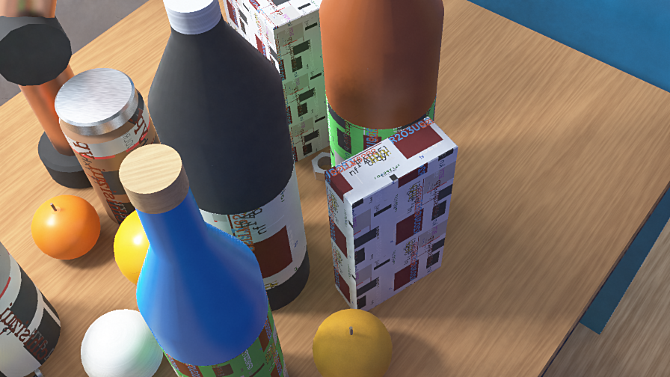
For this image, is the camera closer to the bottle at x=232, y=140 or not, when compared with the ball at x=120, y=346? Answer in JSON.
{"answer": true}
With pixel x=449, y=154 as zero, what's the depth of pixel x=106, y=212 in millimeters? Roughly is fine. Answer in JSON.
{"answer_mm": 191}
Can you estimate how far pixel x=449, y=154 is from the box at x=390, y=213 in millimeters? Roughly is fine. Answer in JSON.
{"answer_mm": 60}
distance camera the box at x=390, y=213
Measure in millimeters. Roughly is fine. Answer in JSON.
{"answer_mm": 520}
